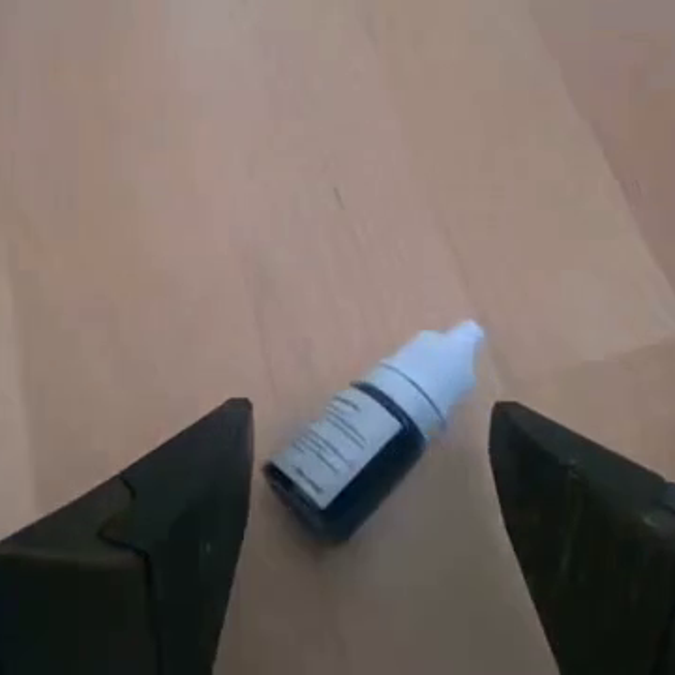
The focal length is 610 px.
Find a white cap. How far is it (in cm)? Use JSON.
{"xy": [424, 377], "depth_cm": 10.8}
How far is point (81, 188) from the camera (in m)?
0.14
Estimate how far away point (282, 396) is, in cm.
12.0
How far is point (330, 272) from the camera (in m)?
0.13
